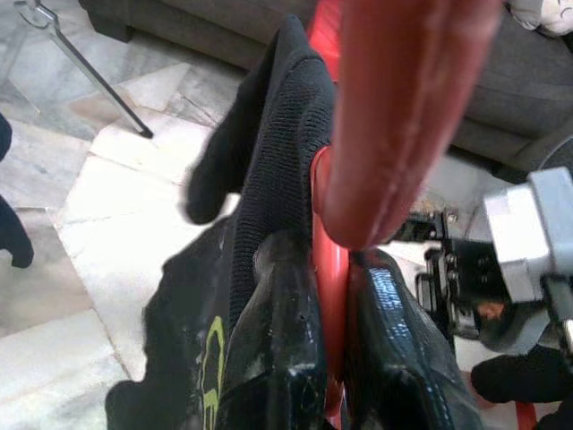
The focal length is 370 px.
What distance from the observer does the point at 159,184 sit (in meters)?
0.991

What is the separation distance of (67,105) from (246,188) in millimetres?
1163

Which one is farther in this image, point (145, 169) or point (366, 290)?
point (145, 169)

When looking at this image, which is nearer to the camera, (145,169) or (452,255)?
(452,255)

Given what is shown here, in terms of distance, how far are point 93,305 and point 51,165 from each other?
1.347 ft

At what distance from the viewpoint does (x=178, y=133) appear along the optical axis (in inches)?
43.43

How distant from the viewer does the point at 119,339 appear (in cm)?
76.9

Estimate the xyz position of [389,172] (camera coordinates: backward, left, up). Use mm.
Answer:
(-68, -19, 8)

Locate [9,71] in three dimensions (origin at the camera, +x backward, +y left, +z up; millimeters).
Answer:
(-1074, 830, 423)

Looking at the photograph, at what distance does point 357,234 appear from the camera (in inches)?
2.75

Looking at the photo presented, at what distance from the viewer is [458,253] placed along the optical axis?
0.603 ft

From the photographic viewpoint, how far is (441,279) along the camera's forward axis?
0.630 feet

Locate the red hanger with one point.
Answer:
(393, 107)

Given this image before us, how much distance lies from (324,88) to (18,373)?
0.857m

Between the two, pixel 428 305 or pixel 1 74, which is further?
pixel 1 74

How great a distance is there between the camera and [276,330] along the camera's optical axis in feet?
0.199

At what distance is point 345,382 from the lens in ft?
0.233

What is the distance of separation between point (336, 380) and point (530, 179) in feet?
0.406
